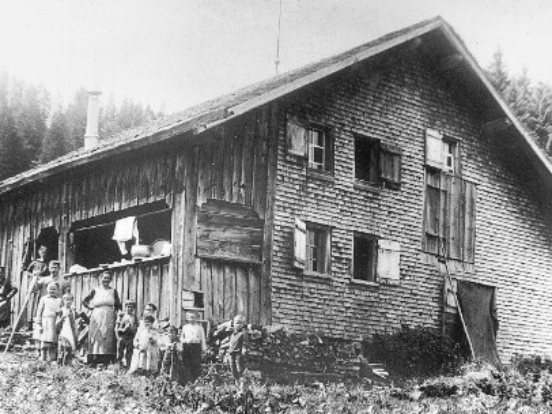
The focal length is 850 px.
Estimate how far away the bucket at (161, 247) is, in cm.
1460.5
